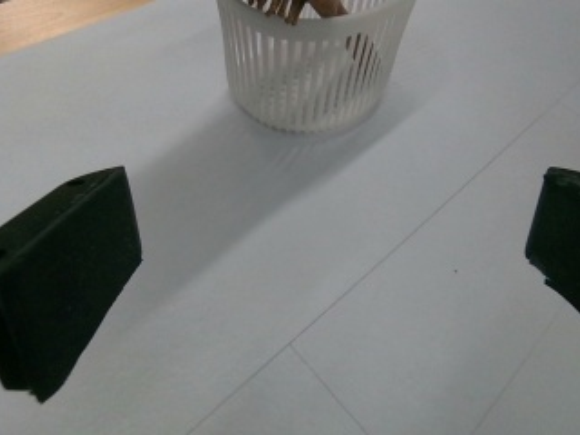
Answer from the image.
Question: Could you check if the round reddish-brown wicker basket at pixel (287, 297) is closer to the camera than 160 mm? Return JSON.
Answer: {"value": null}

